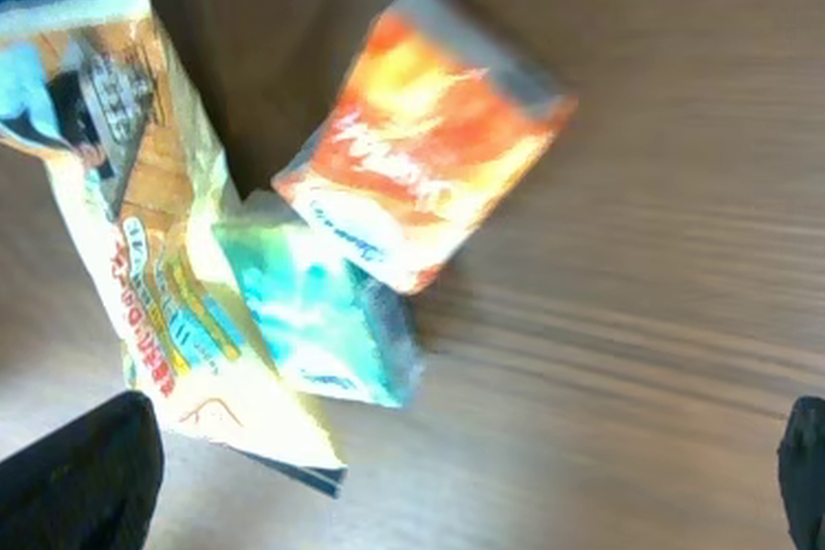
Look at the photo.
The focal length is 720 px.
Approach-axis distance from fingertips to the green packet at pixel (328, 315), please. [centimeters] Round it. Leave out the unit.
12
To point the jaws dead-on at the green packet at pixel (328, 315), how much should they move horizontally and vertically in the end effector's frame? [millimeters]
left by 46; down by 70
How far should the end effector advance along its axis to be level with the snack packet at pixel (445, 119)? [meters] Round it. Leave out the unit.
0.10
